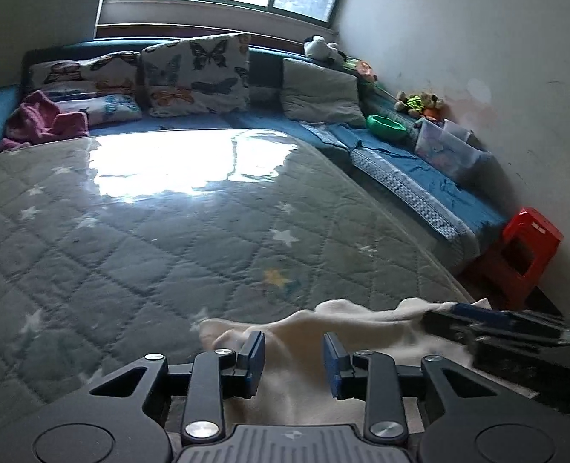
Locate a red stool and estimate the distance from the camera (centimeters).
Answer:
(523, 252), 132.3 centimeters

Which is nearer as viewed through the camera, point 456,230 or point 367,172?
point 456,230

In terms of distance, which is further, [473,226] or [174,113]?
[174,113]

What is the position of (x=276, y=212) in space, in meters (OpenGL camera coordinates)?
(-0.009, 0.021, -0.348)

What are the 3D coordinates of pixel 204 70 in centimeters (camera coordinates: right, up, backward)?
(-43.7, 88.0, -152.0)

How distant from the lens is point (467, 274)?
1.56 metres

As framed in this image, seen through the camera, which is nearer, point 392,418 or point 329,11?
point 392,418

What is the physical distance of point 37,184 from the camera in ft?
0.94

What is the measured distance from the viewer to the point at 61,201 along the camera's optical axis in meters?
0.28

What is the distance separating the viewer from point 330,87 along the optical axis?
194.9 cm

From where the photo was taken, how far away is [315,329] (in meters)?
0.20

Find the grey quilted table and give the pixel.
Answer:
(144, 240)

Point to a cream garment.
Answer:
(293, 372)

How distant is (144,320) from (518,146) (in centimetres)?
203.7

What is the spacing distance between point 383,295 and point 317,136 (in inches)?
58.11

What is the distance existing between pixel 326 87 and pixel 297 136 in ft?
2.01

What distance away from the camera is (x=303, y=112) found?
6.112ft

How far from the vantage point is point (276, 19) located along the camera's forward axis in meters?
2.28

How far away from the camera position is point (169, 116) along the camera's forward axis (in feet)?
4.83

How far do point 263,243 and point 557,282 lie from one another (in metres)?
1.93
